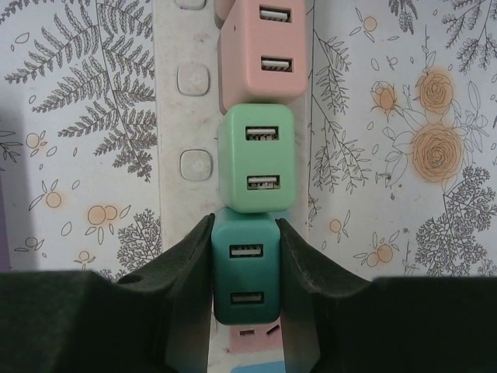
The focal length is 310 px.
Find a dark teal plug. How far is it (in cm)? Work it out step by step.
Pixel: (245, 268)
Edges: (245, 214), (245, 324)
Apparent span = 324 − 214 = 110 px
True span ≈ 4.1 cm
Distance from the camera = focal length × true span / apparent span = 310 × 4.1 / 110 = 11.6 cm
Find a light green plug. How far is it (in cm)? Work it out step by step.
Pixel: (256, 159)
Edges: (255, 104), (257, 212)
Apparent span = √((257 − 255)² + (212 − 104)²) = 108 px
True span ≈ 3.9 cm
Distance from the camera = focal length × true span / apparent span = 310 × 3.9 / 108 = 11.2 cm
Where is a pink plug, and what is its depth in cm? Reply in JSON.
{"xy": [262, 50], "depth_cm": 10.7}
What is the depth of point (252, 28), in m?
0.106
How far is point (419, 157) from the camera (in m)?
0.208
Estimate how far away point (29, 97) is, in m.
0.164
